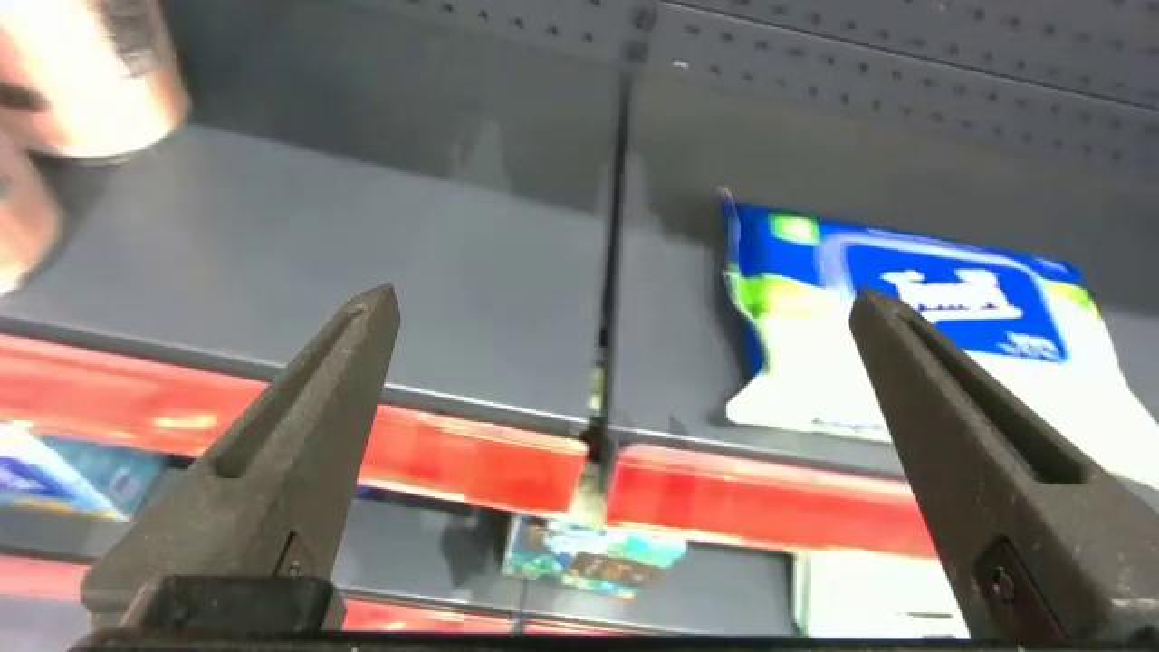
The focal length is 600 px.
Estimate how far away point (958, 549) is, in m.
0.090
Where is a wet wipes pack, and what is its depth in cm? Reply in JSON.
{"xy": [1004, 299], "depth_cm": 27.8}
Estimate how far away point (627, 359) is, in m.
0.281
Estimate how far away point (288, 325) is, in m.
0.257
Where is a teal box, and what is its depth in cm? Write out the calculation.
Location: (602, 560)
Edge pixels: (509, 540), (664, 571)
Size in pixels = √((664 - 509)² + (571 - 540)²) = 158 px
Physical size ≈ 13.5 cm
Distance from the camera = focal length × physical size / size in pixels = 600 × 13.5 / 158 = 51.3 cm
